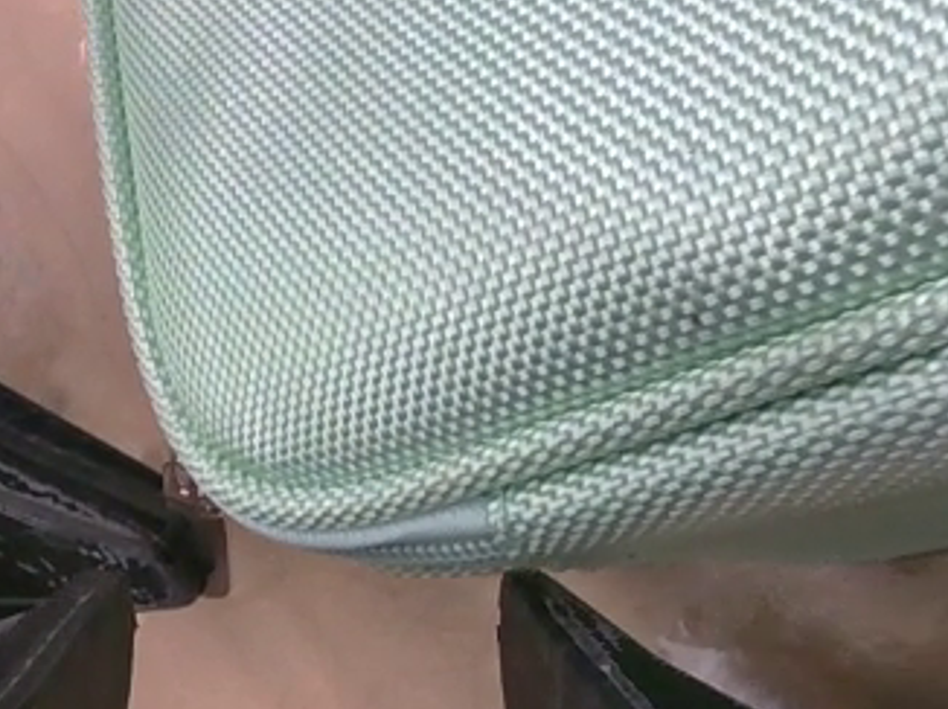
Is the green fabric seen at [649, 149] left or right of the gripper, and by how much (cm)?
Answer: 2.7 right
